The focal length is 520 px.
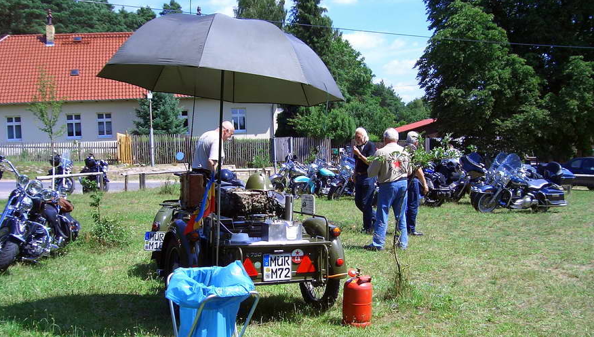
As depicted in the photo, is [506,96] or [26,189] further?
[506,96]

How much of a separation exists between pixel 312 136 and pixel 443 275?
25117 millimetres

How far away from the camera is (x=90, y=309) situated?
5167 millimetres

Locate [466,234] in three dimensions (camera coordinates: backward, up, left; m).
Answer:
(-9.73, -1.25, -3.19)

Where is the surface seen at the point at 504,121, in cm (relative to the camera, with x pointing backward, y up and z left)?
(-2632, 237, -1058)

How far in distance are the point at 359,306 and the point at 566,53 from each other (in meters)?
27.5

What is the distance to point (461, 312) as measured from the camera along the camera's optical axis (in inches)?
205

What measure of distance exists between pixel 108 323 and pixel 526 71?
2602cm

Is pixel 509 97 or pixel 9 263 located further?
pixel 509 97

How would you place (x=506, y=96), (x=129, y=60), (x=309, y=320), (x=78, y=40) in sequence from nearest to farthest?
1. (x=129, y=60)
2. (x=309, y=320)
3. (x=506, y=96)
4. (x=78, y=40)

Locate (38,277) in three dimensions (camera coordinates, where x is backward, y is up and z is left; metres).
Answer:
(-6.21, -1.31, 3.12)

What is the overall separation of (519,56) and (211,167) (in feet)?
86.7

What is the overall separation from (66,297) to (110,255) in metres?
2.06

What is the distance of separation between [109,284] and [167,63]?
127 inches

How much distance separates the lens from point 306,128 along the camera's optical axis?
31.9 meters

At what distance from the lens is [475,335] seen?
4625 mm

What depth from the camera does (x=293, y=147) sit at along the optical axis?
3072 centimetres

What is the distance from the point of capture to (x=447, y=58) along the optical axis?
2713 centimetres

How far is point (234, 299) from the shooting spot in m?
3.28

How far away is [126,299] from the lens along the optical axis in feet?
18.3

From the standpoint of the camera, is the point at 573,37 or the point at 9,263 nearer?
the point at 9,263

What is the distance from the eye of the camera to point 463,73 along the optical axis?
2743 cm

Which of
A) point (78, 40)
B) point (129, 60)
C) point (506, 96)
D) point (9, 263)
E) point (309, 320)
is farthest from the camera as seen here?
point (78, 40)
